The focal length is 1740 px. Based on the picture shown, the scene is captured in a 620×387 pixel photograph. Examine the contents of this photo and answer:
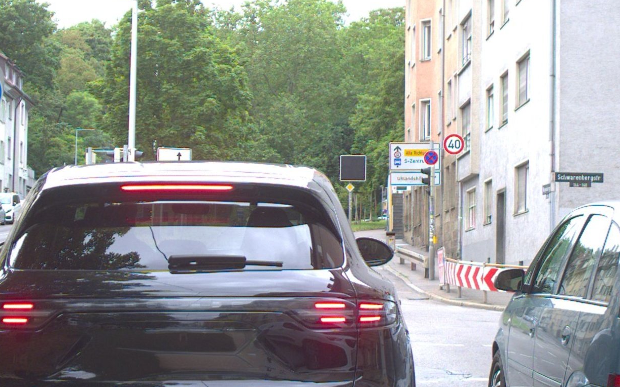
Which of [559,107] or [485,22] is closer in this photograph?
[559,107]

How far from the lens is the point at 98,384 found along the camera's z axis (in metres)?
6.49

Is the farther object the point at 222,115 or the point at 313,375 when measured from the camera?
the point at 222,115

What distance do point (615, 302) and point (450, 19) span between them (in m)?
58.5

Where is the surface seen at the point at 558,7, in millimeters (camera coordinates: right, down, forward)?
(5797, -4310, 40865)

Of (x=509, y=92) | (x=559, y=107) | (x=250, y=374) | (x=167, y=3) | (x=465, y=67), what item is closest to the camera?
(x=250, y=374)

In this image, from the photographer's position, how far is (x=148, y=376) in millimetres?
6540

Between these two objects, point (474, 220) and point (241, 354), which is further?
point (474, 220)

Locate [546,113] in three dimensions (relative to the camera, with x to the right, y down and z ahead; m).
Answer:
(5.70, -1.91, 42.17)

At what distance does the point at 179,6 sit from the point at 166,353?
188 feet

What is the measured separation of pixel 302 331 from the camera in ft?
21.5

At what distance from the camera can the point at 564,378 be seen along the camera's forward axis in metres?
8.80

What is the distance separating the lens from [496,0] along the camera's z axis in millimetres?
52322

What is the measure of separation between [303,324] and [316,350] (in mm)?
129

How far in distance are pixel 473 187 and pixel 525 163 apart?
11513 millimetres

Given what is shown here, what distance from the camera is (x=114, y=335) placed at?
6620mm

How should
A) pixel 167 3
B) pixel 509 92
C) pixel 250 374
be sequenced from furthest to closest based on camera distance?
pixel 167 3 > pixel 509 92 > pixel 250 374

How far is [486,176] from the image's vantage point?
5400 centimetres

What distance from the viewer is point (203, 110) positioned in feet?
206

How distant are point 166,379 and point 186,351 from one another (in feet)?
0.43

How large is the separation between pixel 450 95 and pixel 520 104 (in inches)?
715

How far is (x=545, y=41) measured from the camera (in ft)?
140

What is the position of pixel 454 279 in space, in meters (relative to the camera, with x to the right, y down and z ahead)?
(3.93, 2.35, 47.58)
